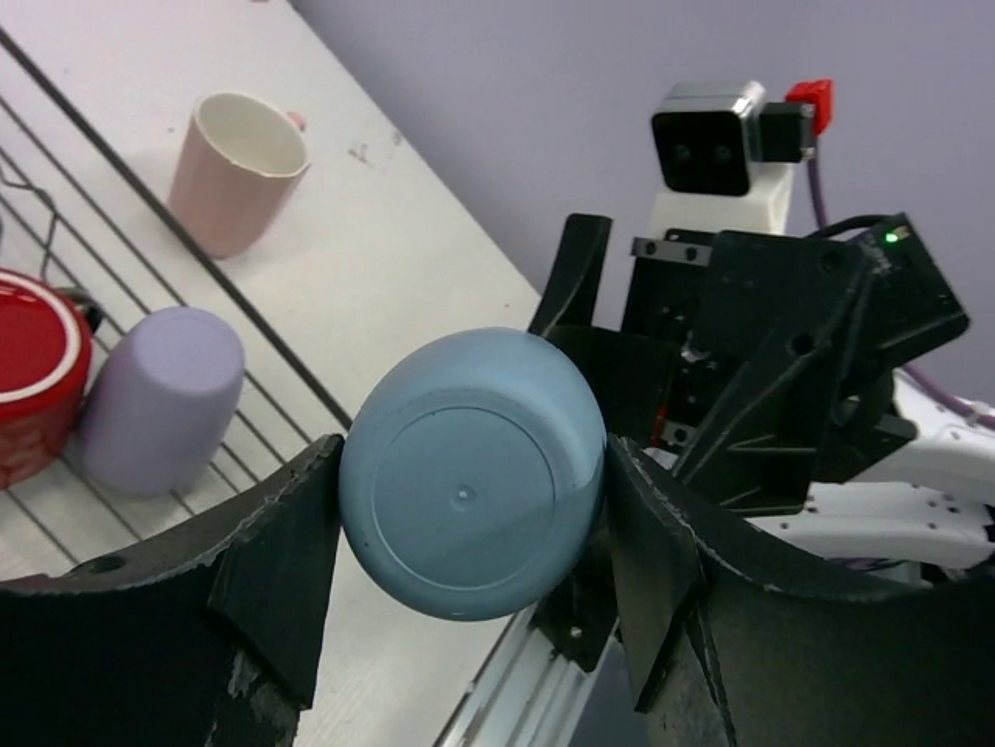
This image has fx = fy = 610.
Question: Camera's view: is leftward or rightward the way to push the light blue cup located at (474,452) so it ends up touching the red mug located at (47,322)?
Answer: leftward

Question: Sweeping your eyes across the image from right to left, which do you reach first, the lavender tumbler or the light blue cup?
Answer: the light blue cup

Question: Sweeping your eyes across from the left edge, would the pink mug located at (212,195) be seen before or after the midpoint?
Answer: before

Question: To centre the lavender tumbler, which direction would be counterproductive to pan, left or right?
Answer: right

Question: Suppose the image is cut down the middle and the two halves trade places. Would the red mug located at (47,322) then sit in the right-hand half?
Answer: yes

Question: Which vertical edge of the picture, right or left, is furthest from the pink mug located at (212,195)?
Answer: right

